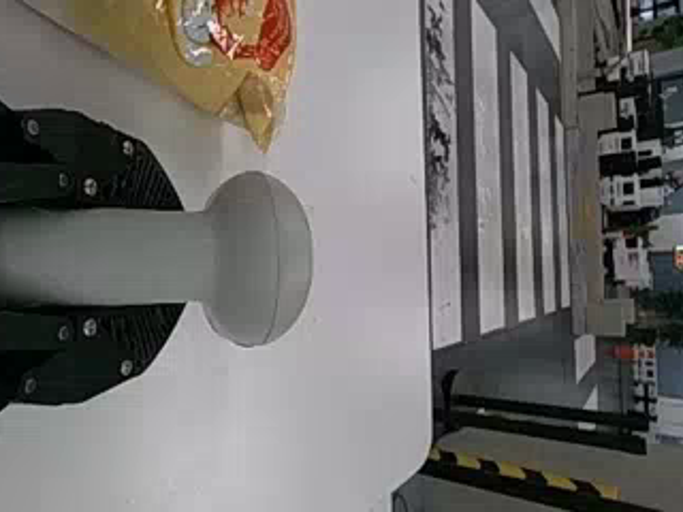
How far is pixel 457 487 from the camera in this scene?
2.123 meters

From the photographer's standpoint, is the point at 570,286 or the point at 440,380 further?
the point at 570,286

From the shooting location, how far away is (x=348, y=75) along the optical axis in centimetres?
42.5

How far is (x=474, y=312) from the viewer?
9.612ft

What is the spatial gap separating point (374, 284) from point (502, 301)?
3.211m

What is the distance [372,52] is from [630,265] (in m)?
8.980

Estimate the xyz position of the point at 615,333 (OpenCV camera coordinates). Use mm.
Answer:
(3378, 962, 5777)

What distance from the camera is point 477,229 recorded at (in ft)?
9.873

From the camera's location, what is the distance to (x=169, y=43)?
206 mm

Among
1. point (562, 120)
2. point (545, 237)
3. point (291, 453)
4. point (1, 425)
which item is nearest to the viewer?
point (1, 425)

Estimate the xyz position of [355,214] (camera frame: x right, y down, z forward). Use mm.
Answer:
(12, -38, 424)

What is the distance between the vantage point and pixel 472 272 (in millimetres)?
2906

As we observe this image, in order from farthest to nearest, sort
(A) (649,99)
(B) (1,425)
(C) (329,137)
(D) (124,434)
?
(A) (649,99)
(C) (329,137)
(D) (124,434)
(B) (1,425)

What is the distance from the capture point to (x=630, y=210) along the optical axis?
8.679 meters

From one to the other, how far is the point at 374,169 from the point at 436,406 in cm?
206.5

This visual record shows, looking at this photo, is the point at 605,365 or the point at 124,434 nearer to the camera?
the point at 124,434

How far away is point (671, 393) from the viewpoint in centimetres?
1200.0

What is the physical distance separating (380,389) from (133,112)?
328 millimetres

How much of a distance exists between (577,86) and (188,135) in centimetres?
685.8

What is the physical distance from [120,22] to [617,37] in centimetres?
1066.0

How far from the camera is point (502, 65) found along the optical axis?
11.978ft

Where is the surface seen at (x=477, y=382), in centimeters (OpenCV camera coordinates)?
(84.3, 79.3, 291.3)
